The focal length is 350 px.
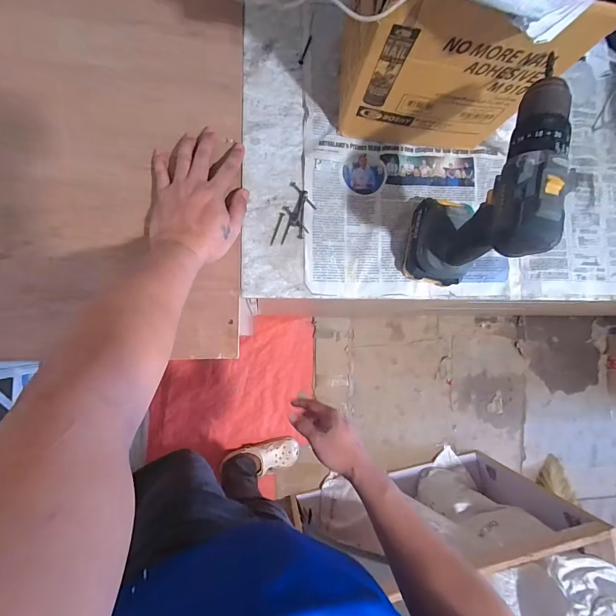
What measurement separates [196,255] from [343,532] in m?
1.198

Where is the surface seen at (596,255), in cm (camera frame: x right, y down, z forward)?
(45.2, -8.2, 54.6)

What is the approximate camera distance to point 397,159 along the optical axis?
51.6 cm

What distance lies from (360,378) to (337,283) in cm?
96.6

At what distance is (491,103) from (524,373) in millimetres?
1400

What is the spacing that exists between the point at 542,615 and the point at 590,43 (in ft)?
3.344

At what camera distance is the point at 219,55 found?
1.629 ft

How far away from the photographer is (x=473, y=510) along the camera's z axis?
1.177 meters

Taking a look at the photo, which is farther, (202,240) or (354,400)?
(354,400)

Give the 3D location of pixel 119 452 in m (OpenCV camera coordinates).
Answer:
(-0.112, 0.086, 0.207)

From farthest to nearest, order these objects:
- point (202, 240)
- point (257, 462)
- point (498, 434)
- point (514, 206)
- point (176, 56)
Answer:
point (498, 434)
point (257, 462)
point (176, 56)
point (202, 240)
point (514, 206)

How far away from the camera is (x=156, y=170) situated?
1.490 feet

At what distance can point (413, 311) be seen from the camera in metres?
1.385

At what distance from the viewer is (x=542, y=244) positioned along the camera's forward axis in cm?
29.6

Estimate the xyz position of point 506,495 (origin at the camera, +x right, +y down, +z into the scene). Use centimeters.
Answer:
(72.1, 68.1, 126.7)

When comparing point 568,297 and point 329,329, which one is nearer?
point 568,297

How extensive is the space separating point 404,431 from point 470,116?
3.958ft

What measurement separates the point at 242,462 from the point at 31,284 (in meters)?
0.976

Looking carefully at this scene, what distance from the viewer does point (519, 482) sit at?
1.191 m

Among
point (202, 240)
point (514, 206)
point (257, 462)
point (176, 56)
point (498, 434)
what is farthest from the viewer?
point (498, 434)

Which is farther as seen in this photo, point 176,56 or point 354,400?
point 354,400

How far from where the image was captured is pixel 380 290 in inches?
19.57

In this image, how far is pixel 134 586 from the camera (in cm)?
40.4
